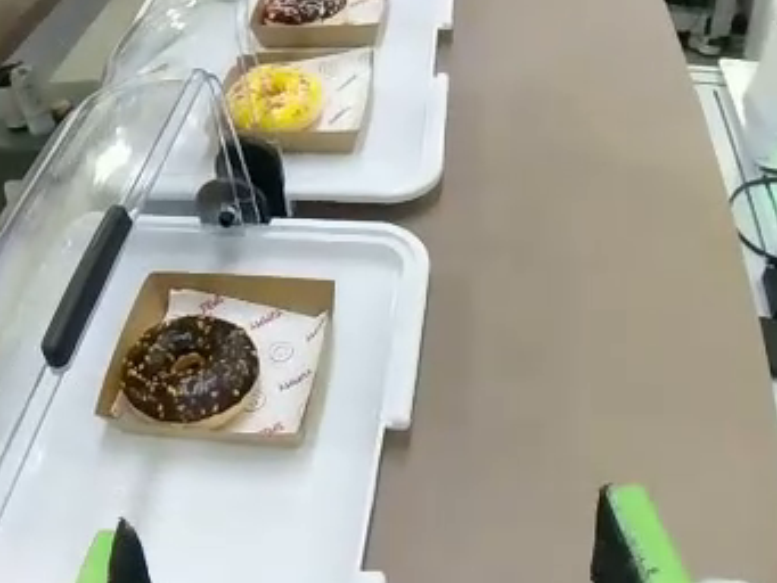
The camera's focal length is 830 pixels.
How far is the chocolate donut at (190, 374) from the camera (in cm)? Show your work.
Physical size ≈ 8.9 cm
Opposite edges: (123, 364), (255, 375)
Size in the image = √((255 - 123)² + (375 - 364)²) = 132 px
Distance from the camera = focal length · physical size / size in the image = 830 · 8.9 / 132 = 56.0 cm
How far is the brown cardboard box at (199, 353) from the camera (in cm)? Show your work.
Physical size ≈ 14.6 cm
Opposite edges: (118, 346), (326, 366)
Size in the image = √((326 - 118)² + (366 - 346)²) = 209 px
Distance from the camera = focal length · physical size / size in the image = 830 · 14.6 / 209 = 58.0 cm
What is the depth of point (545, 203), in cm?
65.9
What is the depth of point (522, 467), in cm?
49.9
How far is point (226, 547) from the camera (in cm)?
47.4
